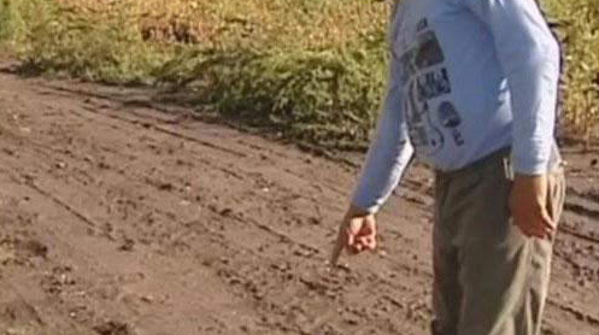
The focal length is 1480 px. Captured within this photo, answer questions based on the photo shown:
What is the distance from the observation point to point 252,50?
14.7 metres

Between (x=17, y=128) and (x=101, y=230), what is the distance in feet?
16.0

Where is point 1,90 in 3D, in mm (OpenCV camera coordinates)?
(-3424, -879, 16943)

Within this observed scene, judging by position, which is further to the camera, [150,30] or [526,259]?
[150,30]

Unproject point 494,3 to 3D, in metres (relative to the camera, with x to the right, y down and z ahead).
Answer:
(0.48, -0.40, 3.63)

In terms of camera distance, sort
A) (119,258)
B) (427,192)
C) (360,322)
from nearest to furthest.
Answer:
1. (360,322)
2. (119,258)
3. (427,192)

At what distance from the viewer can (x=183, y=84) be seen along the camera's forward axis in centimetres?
1606

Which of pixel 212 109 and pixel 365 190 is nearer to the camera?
pixel 365 190

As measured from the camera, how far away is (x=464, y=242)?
3.91 metres

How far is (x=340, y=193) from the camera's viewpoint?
9.92m

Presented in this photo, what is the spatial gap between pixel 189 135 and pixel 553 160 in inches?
364

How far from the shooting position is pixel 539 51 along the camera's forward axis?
3584 millimetres

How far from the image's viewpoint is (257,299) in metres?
7.15

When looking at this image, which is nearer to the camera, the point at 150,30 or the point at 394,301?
the point at 394,301

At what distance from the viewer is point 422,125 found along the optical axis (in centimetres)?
392

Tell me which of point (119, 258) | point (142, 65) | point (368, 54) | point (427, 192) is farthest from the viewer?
point (142, 65)

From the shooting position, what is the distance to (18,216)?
921cm

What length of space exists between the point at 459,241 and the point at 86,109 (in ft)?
37.3

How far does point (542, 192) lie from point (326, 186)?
6564 mm

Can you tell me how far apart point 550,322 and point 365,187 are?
2432mm

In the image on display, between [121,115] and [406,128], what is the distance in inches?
413

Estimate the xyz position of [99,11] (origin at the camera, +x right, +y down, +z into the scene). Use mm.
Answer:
(-2674, -2086, 19703)

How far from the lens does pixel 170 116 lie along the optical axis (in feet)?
46.6
